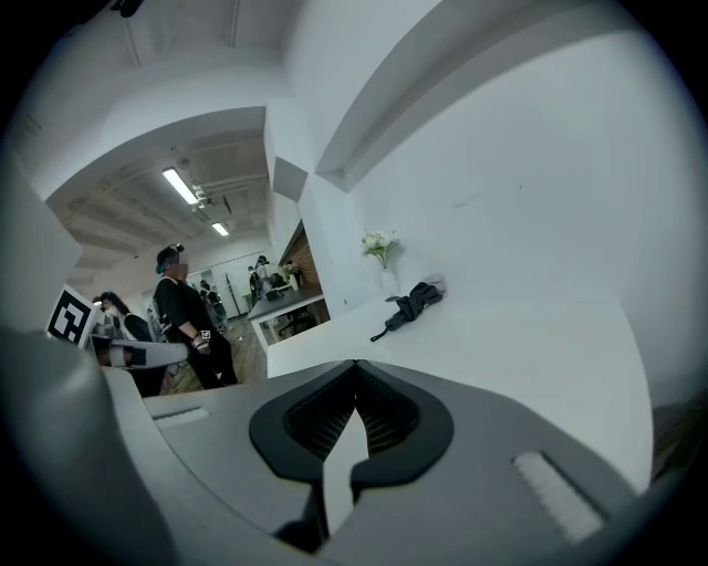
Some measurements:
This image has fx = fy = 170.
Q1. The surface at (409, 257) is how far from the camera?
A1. 0.646 m.

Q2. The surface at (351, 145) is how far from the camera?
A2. 0.647 m.

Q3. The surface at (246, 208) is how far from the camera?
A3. 3.843 m.

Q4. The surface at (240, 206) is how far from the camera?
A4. 3.621 m.

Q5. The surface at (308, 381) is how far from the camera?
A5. 0.078 m.

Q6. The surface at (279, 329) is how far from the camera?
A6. 2.925 m.

